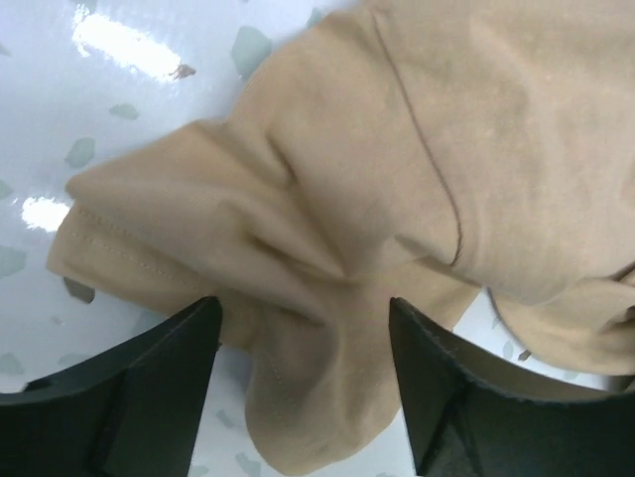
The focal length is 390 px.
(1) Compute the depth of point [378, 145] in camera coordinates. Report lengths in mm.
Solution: 130
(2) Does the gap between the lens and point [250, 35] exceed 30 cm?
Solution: no
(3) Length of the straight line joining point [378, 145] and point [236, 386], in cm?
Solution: 11.3
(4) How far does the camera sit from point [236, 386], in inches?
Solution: 6.4
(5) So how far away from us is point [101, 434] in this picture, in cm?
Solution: 6.7
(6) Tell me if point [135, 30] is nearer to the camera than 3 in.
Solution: no
